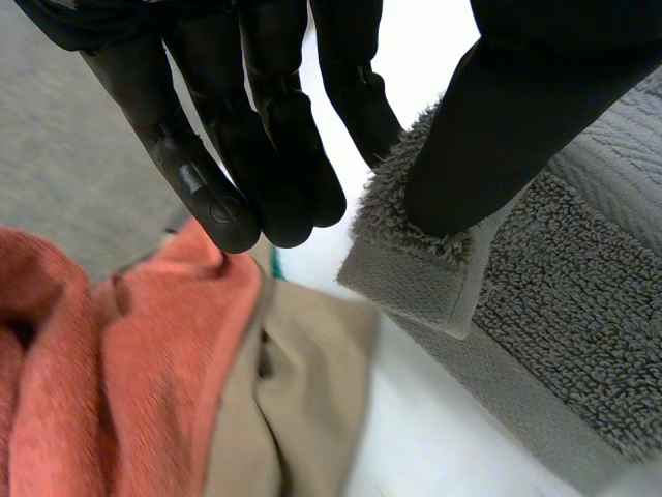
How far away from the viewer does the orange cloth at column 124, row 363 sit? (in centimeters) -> 25.2 cm
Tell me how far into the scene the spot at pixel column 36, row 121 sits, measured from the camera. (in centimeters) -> 50.6 cm
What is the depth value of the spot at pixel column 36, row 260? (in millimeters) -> 259 mm
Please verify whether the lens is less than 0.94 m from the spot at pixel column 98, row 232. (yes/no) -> yes
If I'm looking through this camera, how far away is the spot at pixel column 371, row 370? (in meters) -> 0.247 m
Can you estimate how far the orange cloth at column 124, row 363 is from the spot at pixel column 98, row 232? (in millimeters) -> 417 mm
